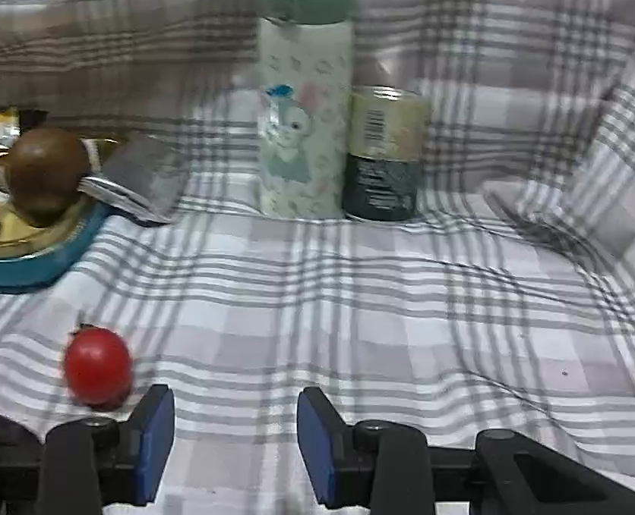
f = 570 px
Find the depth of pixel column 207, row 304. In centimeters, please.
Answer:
About 31.1 centimeters.
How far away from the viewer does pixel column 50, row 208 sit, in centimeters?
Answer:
About 33.6 centimeters.
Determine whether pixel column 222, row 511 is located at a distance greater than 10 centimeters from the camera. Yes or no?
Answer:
Yes.
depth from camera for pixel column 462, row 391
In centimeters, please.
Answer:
About 25.6 centimeters.
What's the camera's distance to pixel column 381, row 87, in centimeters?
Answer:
About 41.3 centimeters.
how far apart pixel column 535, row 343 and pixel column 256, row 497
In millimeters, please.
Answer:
About 176 millimeters.
